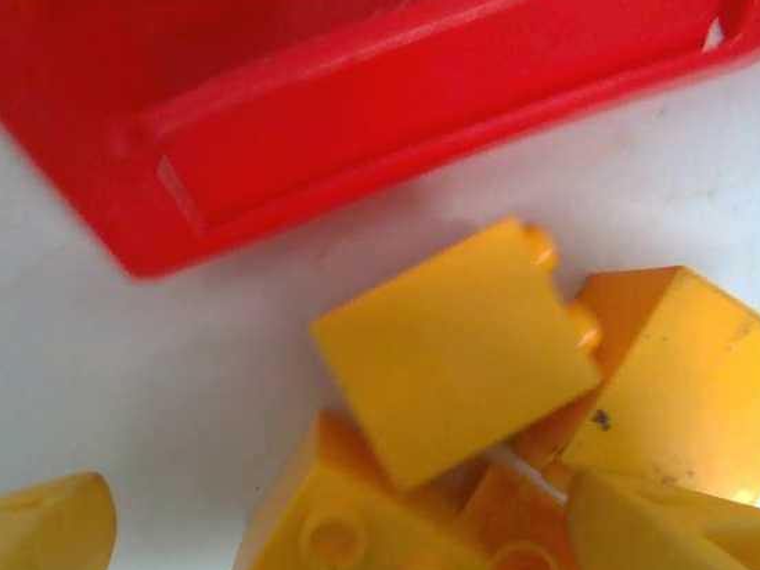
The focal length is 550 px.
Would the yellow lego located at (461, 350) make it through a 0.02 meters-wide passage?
No.
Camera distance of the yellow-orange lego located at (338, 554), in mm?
82 millimeters.
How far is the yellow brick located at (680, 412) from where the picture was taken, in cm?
9.0 centimeters.
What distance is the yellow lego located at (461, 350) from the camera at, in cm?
9.0 centimeters.
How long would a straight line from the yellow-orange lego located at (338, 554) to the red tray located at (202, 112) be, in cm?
6.8 centimeters.
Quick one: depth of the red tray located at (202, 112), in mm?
75 millimeters.
